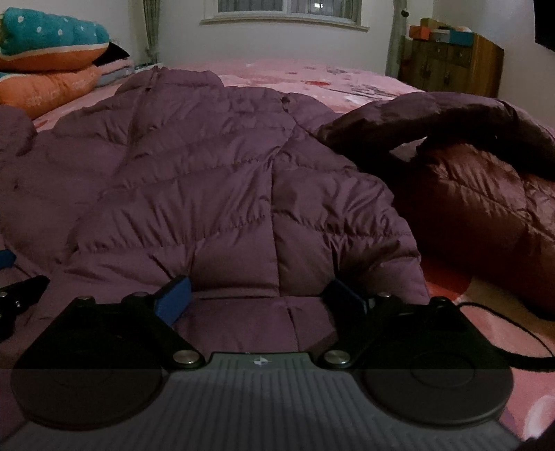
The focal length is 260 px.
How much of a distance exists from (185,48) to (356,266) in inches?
93.84

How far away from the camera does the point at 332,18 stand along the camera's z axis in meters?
1.522

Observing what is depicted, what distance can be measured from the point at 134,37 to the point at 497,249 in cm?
263.4

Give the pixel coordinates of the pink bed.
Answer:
(312,75)

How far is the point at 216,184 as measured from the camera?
0.159m

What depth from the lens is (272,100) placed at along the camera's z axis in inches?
10.19

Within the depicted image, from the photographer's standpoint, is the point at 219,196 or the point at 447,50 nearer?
the point at 219,196

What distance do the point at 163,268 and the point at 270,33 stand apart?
2.218 m

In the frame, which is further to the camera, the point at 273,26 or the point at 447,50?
the point at 273,26

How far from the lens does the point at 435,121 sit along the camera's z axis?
0.134 m

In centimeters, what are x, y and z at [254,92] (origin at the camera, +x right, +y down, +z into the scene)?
(-2.7, -16.3, 26.9)

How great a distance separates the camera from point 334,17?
4.973 feet

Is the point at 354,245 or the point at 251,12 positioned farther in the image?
the point at 251,12

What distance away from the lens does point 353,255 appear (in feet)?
0.462

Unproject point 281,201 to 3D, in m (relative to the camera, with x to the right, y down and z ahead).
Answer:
(0.002, -0.019, 0.154)

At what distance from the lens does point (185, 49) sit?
1709mm

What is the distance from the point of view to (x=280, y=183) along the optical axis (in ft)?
0.524

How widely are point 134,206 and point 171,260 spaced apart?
0.149 ft
